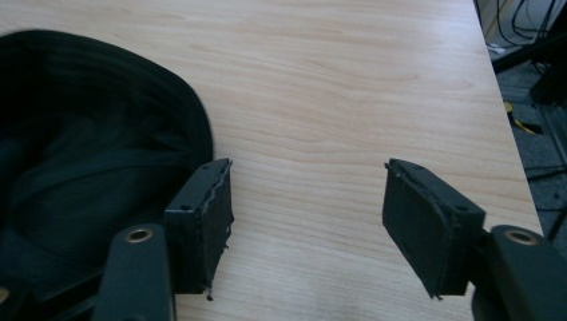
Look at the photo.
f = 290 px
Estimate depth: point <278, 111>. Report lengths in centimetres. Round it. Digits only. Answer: 22
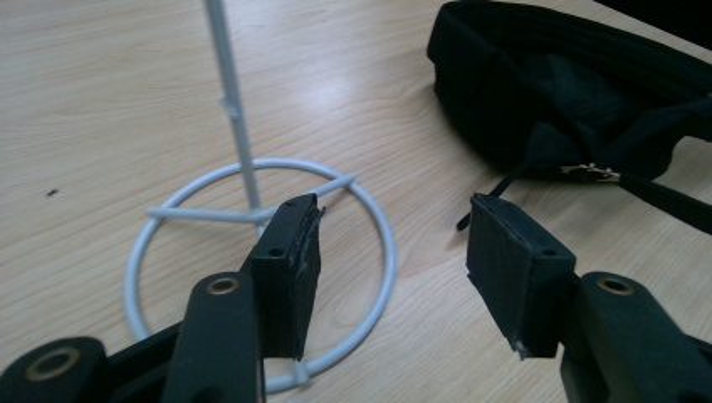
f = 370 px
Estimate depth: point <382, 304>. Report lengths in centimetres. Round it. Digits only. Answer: 18
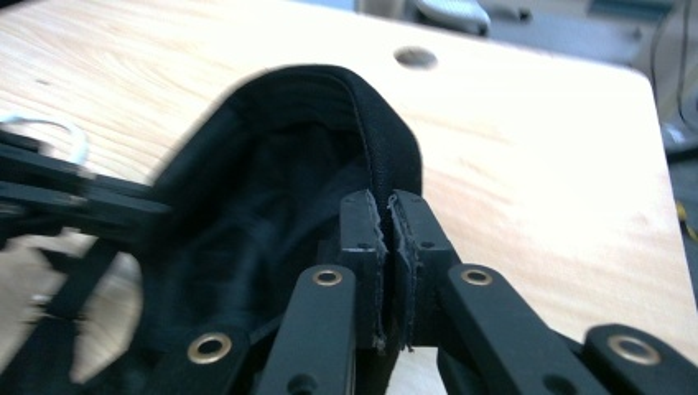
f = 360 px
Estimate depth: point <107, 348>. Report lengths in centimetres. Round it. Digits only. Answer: 19
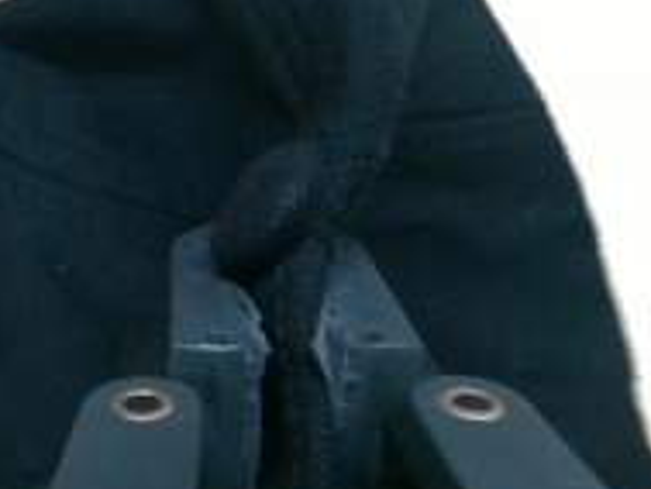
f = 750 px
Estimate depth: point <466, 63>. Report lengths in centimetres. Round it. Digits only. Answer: 16
